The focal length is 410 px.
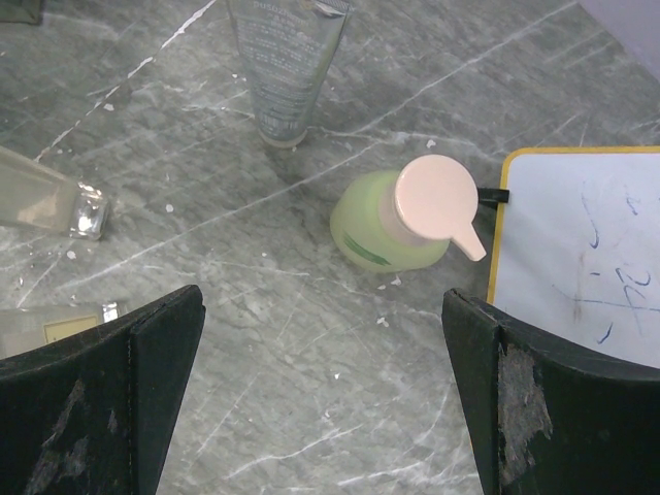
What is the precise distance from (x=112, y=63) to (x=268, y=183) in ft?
0.615

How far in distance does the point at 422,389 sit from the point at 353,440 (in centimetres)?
8.2

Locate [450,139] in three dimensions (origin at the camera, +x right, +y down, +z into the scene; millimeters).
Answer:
(118, -110, 424)

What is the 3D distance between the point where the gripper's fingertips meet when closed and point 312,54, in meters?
0.169

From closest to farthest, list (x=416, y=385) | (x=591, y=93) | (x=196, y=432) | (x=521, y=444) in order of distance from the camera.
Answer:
(x=521, y=444) → (x=196, y=432) → (x=416, y=385) → (x=591, y=93)

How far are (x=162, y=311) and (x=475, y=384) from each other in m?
0.091

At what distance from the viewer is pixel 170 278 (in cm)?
37.2

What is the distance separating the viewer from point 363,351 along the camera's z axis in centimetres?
39.0

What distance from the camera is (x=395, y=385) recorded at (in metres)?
0.391

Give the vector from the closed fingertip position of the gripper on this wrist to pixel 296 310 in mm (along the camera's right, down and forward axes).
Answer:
(-36, 46, 236)

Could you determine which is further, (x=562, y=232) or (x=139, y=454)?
(x=562, y=232)

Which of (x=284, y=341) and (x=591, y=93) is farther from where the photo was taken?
(x=591, y=93)

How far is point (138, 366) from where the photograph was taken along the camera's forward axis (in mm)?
98

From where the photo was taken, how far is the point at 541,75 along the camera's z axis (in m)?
0.447

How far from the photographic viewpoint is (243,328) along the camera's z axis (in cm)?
37.7

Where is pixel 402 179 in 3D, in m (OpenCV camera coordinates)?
(0.035, -0.035, 0.221)

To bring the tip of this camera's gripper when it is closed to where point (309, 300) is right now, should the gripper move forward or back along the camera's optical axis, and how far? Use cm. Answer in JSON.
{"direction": "forward", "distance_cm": 23.8}

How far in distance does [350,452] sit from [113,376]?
13.47 inches

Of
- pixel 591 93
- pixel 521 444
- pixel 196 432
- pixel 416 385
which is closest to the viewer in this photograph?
pixel 521 444

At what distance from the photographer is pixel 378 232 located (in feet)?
0.875

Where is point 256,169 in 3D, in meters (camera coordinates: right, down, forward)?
(-0.079, -0.073, 0.393)

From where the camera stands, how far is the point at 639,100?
461mm

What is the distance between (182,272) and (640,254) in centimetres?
40.3

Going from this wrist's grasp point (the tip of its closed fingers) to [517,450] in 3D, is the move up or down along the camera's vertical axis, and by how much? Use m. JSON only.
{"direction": "down", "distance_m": 0.030}

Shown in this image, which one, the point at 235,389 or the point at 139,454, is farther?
the point at 235,389

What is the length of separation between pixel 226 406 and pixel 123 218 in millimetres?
198

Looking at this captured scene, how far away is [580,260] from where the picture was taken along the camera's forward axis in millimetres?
359
